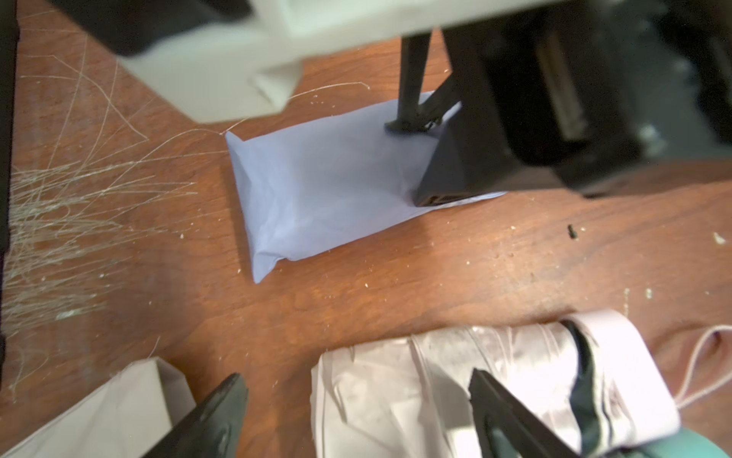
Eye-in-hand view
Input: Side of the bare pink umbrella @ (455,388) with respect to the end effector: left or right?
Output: right
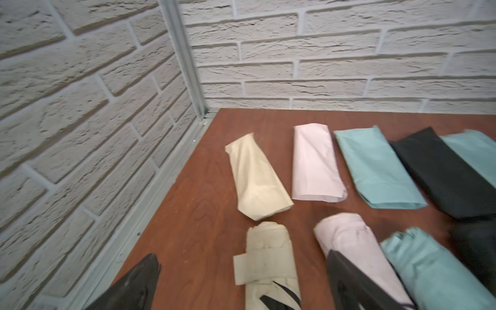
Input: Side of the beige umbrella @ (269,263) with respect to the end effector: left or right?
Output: right
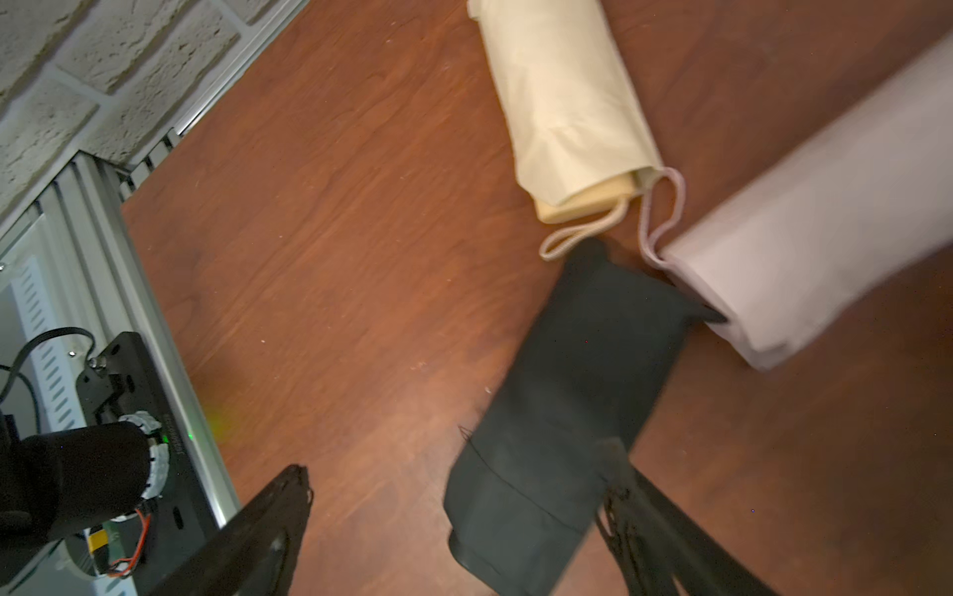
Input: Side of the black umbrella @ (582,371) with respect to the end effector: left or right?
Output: right
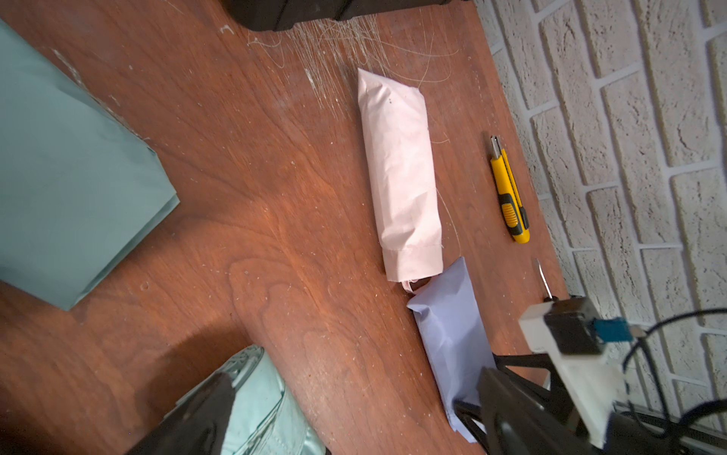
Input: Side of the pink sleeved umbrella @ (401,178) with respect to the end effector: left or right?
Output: right
